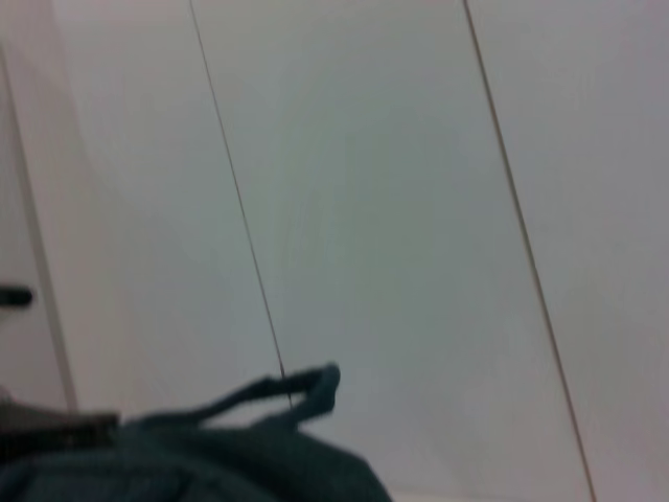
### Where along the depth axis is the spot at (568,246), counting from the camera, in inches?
~19.5 inches

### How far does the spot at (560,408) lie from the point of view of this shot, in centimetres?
~52.2 centimetres

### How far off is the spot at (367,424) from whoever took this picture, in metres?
~0.678 metres

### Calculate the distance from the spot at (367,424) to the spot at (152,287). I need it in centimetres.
~44.9 centimetres

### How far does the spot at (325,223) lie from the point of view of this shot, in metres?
~0.674 metres

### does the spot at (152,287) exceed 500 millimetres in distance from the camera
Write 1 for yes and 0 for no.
1

